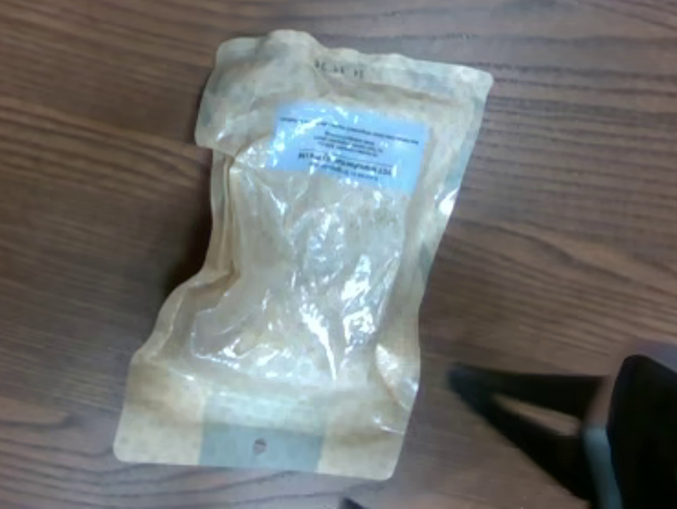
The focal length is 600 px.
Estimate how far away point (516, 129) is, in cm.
31.9
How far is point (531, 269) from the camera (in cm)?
32.9
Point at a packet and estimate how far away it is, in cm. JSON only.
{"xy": [274, 386], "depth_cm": 29.7}
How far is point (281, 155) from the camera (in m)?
0.287
